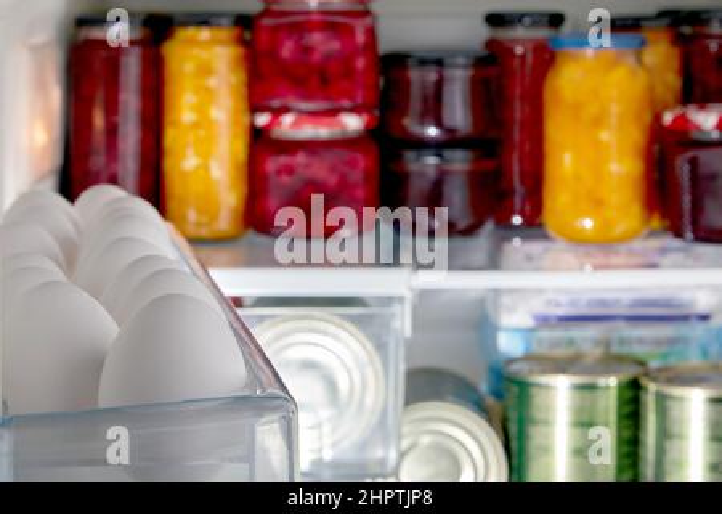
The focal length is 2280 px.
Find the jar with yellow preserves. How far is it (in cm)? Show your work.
Position in the image: (206, 126)
Edge pixels: (204, 15), (206, 238)
Size in the image = √((206 − 204)² + (238 − 15)²) = 223 px
True size ≈ 14.1 cm
Distance from the camera = focal length × true size / size in the image = 2280 × 14.1 / 223 = 144.2 cm
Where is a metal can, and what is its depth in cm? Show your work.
Position in the image: (328, 381)
Edge pixels: (300, 314), (353, 450)
Size in the image = √((353 − 300)² + (450 − 314)²) = 146 px
True size ≈ 8.9 cm
Distance from the camera = focal length × true size / size in the image = 2280 × 8.9 / 146 = 139.0 cm
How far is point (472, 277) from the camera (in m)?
1.40
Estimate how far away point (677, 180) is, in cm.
142.3
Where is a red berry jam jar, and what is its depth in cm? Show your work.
Position in the image: (522, 110)
Edge pixels: (520, 225), (523, 13)
Size in the image = √((523 − 520)² + (225 − 13)²) = 212 px
True size ≈ 13.7 cm
Distance from the camera = focal length × true size / size in the image = 2280 × 13.7 / 212 = 147.3 cm
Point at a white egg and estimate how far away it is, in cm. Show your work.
Position in the image: (172, 355)
Edge pixels: (103, 371), (236, 342)
Size in the image = √((236 − 103)² + (371 − 342)²) = 136 px
True size ≈ 4.8 cm
Distance from the camera = focal length × true size / size in the image = 2280 × 4.8 / 136 = 80.5 cm
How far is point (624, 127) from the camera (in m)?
1.43
